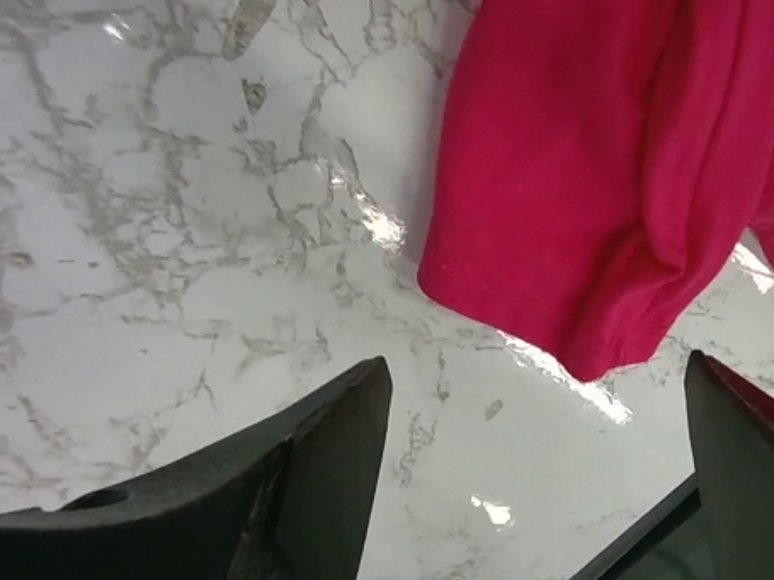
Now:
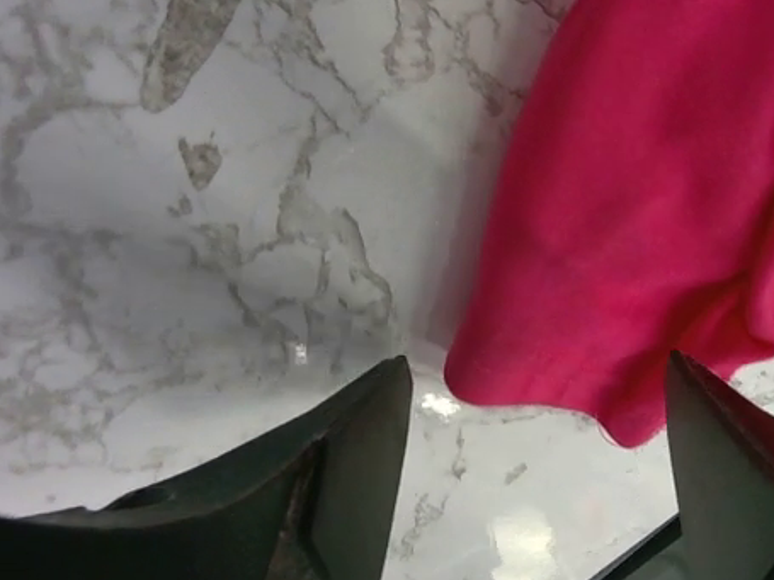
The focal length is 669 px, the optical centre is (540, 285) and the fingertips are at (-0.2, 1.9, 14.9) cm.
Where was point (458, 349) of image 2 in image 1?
[426, 265]
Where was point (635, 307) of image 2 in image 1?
[562, 238]
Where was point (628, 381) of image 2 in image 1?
[573, 316]
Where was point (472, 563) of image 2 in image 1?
[465, 510]
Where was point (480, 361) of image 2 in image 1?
[445, 276]
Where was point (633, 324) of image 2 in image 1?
[564, 255]
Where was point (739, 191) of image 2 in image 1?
[614, 132]
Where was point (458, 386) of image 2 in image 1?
[431, 297]
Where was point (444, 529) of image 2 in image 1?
[437, 460]
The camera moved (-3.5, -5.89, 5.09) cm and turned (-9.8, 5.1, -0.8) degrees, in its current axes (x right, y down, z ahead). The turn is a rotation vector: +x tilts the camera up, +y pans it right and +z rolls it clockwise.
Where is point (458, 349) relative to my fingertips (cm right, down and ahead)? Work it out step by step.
In image 1: (426, 265)
Lens distortion: small
Corrected for the turn = (426, 265) rotated by (9.8, -5.1, 0.8) degrees = (362, 145)
Parallax in y = 145 - 349 = -204 px
Pixels from centre = 145 - 285 = -140 px
Depth = (focal length * move down - pixels from centre * move ahead) / parallax = (669 * (-5.89) - (-140) * 5.09) / (-204) = (-3940.41 - (-712.6)) / (-204) = -3227.81 / (-204) = 15.8 cm
Right of the camera = (x - centre x) * depth / focal length = (458 - 540) * 15.8 / 669 = -1.9 cm
Down from the camera = (y - centre y) * depth / focal length = (349 - 285) * 15.8 / 669 = 1.5 cm
From the fingertips = (right, down, depth) - fingertips = (-1.9, 1.5, 15.8) - (-0.2, 1.9, 14.9) = (-1.7, -0.4, 0.9) cm
Between the fingers? maybe
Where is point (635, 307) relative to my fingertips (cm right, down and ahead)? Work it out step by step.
In image 1: (562, 238)
Lens distortion: small
Corrected for the turn = (562, 238) rotated by (9.8, -5.1, 0.8) degrees = (504, 120)
Parallax in y = 120 - 307 = -187 px
Pixels from centre = 120 - 285 = -165 px
Depth = (focal length * move down - pixels from centre * move ahead) / parallax = (669 * (-5.89) - (-165) * 5.09) / (-187) = (-3940.41 - (-839.85)) / (-187) = -3100.56 / (-187) = 16.6 cm
Right of the camera = (x - centre x) * depth / focal length = (635 - 540) * 16.6 / 669 = 2.4 cm
Down from the camera = (y - centre y) * depth / focal length = (307 - 285) * 16.6 / 669 = 0.5 cm
From the fingertips = (right, down, depth) - fingertips = (2.4, 0.5, 16.6) - (-0.2, 1.9, 14.9) = (2.6, -1.4, 1.7) cm
Between the fingers? no
